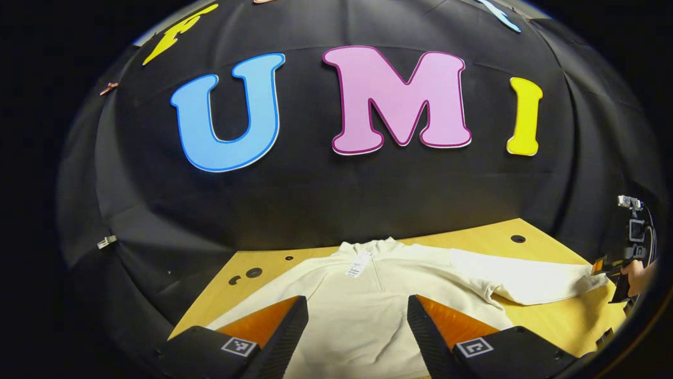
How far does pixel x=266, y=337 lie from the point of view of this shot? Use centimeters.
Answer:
7.7 centimeters
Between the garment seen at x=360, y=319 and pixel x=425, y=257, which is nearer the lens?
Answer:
The garment seen at x=360, y=319
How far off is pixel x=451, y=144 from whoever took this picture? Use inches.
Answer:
17.7 inches
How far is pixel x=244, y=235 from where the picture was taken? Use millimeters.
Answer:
621 millimeters
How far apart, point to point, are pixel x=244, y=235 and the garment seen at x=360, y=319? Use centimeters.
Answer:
48.2 centimeters
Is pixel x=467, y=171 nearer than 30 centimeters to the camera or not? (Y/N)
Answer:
N
